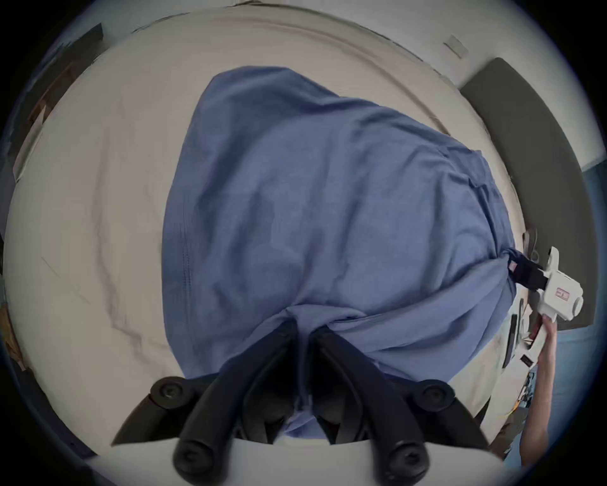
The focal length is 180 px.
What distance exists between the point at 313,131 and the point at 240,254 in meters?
0.127

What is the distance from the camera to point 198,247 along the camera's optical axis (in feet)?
0.385

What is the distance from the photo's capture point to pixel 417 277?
0.482 ft

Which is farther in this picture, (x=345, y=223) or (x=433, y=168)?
(x=433, y=168)

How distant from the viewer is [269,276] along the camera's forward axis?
0.123 meters

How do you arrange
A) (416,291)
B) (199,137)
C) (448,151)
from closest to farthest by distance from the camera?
(199,137), (416,291), (448,151)

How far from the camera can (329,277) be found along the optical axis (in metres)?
0.129

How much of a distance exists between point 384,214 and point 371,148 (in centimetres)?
6.9

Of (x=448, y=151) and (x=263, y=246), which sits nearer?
(x=263, y=246)

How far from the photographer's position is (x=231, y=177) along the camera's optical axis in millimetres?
128

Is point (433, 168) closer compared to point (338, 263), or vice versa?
point (338, 263)

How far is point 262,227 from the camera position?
12.8cm

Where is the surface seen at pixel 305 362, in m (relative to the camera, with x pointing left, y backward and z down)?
(-0.001, -0.088, 0.067)

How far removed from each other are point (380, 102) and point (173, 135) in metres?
0.258

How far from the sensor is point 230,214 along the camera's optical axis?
12.4 cm

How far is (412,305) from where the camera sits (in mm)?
138

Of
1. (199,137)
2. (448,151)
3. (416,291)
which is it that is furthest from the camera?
(448,151)

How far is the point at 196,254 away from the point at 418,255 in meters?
0.192

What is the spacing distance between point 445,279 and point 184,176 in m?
0.265

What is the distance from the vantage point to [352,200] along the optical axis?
5.53 inches

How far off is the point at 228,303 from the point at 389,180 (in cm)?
17.2

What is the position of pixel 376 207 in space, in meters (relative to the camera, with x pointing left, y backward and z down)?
(-0.061, -0.143, -0.031)

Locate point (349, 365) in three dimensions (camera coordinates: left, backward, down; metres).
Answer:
(-0.019, -0.062, 0.051)
